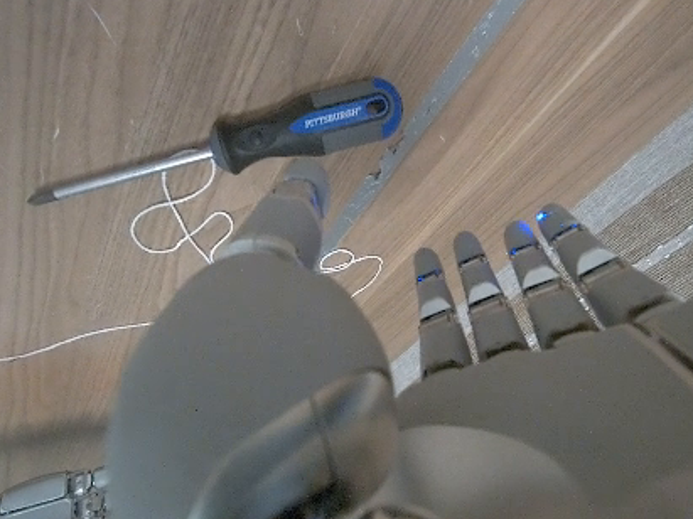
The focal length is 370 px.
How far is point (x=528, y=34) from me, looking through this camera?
23.5cm
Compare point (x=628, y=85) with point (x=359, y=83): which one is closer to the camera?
point (x=359, y=83)
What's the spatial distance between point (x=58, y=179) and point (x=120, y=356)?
20.6cm
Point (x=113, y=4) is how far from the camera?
18.0cm
